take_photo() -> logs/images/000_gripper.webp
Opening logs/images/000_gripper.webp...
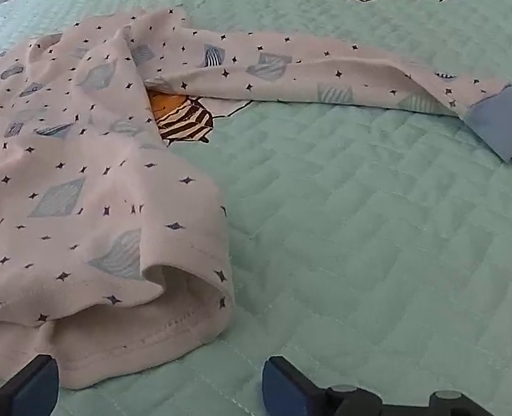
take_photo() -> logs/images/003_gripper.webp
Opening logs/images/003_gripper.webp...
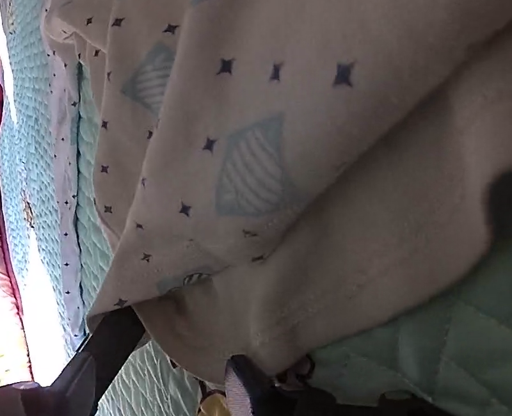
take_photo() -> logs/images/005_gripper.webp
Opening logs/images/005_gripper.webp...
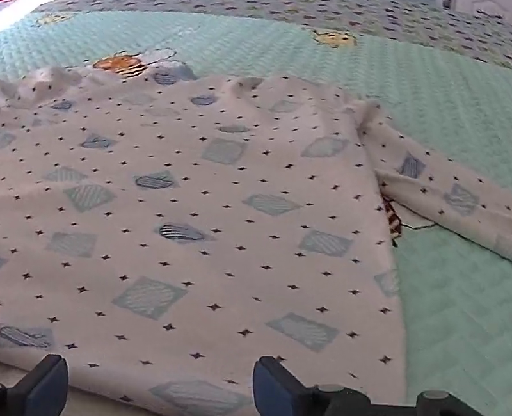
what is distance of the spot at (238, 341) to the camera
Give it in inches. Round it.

8 in

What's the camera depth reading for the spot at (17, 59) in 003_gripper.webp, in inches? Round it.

28 in

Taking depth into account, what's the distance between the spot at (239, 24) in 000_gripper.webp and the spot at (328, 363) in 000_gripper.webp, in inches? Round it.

13 in

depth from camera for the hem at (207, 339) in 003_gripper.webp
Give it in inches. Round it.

5 in

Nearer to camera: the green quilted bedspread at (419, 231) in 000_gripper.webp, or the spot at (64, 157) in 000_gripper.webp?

the green quilted bedspread at (419, 231) in 000_gripper.webp

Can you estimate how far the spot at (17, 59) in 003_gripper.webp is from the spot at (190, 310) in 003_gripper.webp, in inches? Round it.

29 in

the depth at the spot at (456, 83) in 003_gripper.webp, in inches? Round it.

3 in

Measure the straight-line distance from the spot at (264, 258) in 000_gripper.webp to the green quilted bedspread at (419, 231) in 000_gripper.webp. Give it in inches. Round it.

3 in

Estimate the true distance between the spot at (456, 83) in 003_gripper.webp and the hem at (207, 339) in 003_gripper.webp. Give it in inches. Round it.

4 in

